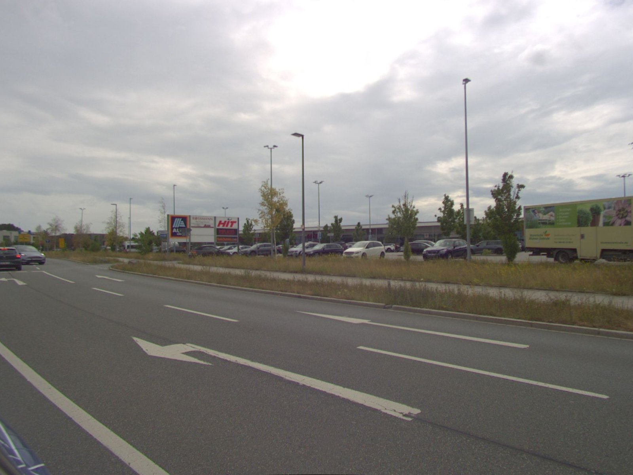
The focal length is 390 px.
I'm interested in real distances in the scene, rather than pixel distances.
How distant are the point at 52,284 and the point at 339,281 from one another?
37.1 ft

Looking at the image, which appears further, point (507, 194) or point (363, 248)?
point (363, 248)

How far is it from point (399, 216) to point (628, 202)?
38.2ft

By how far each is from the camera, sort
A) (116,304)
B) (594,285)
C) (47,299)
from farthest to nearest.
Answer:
(594,285)
(47,299)
(116,304)

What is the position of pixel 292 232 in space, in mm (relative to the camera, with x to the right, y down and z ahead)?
(-2192, -386, 35454)

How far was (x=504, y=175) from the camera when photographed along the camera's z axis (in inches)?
810

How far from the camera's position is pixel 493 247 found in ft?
127

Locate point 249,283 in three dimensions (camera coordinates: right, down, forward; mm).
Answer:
(-2625, 1742, 15422)

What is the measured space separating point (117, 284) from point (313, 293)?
910cm

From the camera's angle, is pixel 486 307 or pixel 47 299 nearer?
pixel 486 307

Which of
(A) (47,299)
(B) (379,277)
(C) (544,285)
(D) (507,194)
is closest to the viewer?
(A) (47,299)

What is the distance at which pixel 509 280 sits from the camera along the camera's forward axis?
14288 millimetres

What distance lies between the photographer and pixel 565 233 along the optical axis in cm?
2215

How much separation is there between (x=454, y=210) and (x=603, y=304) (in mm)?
30826

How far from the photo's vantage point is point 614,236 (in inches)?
774

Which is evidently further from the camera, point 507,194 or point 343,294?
point 507,194

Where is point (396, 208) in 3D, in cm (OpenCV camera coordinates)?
(522, -185, 2565)

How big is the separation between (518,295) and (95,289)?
1347cm

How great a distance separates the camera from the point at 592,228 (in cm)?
2065

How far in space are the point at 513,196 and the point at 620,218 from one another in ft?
16.0

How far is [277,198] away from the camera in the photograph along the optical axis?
2606 centimetres

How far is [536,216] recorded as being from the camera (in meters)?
23.8

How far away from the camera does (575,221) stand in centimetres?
2160
